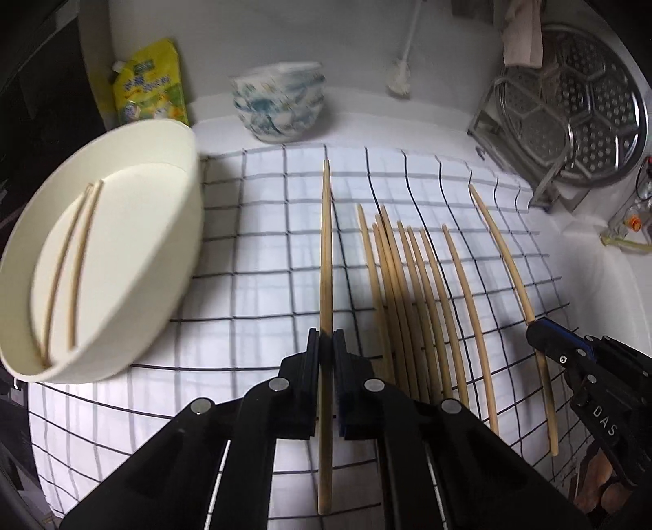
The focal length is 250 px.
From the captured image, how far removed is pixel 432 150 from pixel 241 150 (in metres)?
0.287

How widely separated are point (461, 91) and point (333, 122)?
0.273m

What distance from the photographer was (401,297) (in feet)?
0.656

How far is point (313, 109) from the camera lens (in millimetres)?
257

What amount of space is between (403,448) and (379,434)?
1.1cm

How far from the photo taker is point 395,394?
7.4cm

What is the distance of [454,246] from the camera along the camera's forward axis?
0.235 m

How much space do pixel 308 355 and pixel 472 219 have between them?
0.877ft

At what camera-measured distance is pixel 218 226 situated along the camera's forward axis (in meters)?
0.219

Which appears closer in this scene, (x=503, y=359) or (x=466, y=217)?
(x=503, y=359)

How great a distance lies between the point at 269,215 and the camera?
230 mm

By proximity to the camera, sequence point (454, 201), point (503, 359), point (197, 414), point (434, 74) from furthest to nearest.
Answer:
point (434, 74)
point (454, 201)
point (503, 359)
point (197, 414)

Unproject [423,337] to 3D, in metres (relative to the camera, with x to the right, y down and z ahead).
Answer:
(0.079, 0.052, 0.186)

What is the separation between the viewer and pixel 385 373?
6.70 inches

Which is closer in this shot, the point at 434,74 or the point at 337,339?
the point at 337,339

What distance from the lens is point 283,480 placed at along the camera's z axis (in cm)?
12.5

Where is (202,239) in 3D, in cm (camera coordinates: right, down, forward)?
(-11.5, -3.2, 21.1)

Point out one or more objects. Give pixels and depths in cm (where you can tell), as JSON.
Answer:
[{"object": "checked cloth", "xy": [265, 253], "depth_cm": 21.0}, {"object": "rack", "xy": [587, 109]}, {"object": "blue-patterned bowl", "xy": [279, 102], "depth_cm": 22.6}, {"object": "white brush", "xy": [401, 77], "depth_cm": 30.3}, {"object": "yellow refill pouch", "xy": [150, 82]}, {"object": "cream bowl", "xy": [162, 265], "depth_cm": 12.6}]
